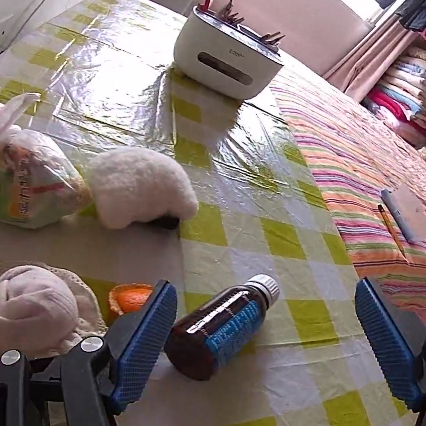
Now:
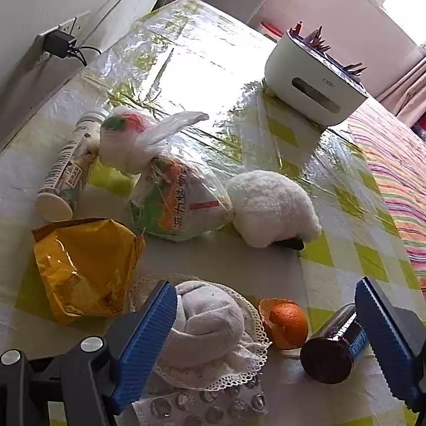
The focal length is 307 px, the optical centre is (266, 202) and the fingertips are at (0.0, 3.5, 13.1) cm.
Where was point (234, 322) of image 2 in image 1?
[52, 306]
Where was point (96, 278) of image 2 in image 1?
out of view
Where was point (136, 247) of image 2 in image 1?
out of view
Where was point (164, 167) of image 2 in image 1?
[12, 155]
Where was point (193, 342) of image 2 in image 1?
[11, 326]
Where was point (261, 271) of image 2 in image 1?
[127, 254]
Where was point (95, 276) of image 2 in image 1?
out of view
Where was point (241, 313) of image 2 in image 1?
[74, 298]
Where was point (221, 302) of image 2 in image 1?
[40, 286]
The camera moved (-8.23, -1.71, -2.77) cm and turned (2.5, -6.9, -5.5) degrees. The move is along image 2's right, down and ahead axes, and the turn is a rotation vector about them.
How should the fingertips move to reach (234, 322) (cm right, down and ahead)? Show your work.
Match in image 1: (52, 306)
Lens distortion: too large to triangulate
Depth by eye ~ 16.3 cm
Right of the camera ~ -1.8 cm
Down from the camera ~ 6.7 cm
Offset = (right, down, depth) - fingertips = (-1.8, 6.7, 16.3) - (0.0, 3.5, 13.1) = (-1.8, 3.2, 3.2) cm
Between the fingers? no
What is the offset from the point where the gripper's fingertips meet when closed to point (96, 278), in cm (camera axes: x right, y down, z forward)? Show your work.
Match in image 1: out of view, so can't triangulate
Depth by eye ~ 14.3 cm
Right of the camera ~ -9.1 cm
Down from the camera ~ 4.0 cm
Offset = (right, down, depth) - fingertips = (-9.1, 4.0, 14.3) - (0.0, 3.5, 13.1) = (-9.1, 0.5, 1.2) cm
Between the fingers? no
